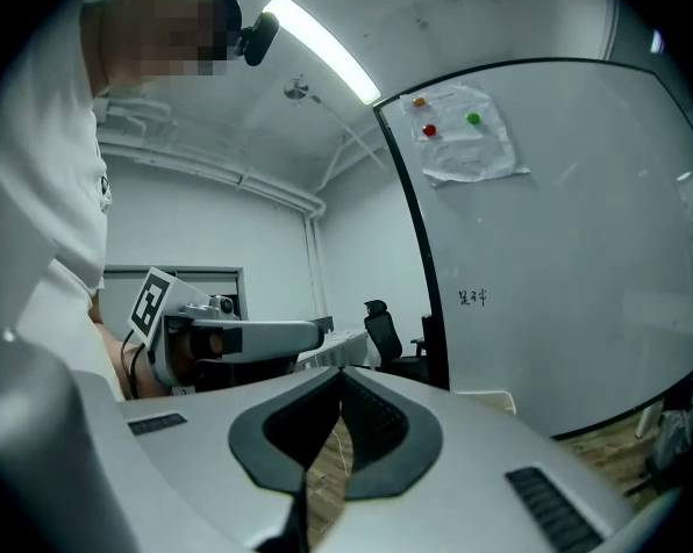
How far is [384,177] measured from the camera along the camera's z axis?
2.421 meters

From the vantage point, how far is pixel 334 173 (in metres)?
2.775

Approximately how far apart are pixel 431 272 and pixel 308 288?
250.5cm

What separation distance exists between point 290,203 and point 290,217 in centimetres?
22.2

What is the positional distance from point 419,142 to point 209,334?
19.51 inches

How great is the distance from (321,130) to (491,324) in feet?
9.749

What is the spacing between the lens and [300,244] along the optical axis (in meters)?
2.775

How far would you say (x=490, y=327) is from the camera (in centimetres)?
26.2

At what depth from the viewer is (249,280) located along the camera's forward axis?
78.75 inches

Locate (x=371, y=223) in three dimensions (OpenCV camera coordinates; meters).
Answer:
(0.367, -0.780, 2.520)

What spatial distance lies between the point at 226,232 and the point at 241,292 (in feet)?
2.460

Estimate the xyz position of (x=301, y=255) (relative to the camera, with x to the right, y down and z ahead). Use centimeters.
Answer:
(-71.4, -34.6, 274.8)

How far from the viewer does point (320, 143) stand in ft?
7.783

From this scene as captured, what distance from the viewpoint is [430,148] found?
0.318 meters

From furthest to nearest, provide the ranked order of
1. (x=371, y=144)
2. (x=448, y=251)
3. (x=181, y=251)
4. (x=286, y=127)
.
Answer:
1. (x=371, y=144)
2. (x=286, y=127)
3. (x=181, y=251)
4. (x=448, y=251)

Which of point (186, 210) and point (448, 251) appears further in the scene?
point (186, 210)

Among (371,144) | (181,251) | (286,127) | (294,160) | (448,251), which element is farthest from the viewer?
(294,160)

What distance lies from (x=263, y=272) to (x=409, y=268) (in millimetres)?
1910

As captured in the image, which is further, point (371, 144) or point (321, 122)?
point (371, 144)

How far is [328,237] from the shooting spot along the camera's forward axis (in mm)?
2946

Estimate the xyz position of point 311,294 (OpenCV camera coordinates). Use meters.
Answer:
(-0.556, 0.282, 2.710)

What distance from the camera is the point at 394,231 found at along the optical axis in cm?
232.5
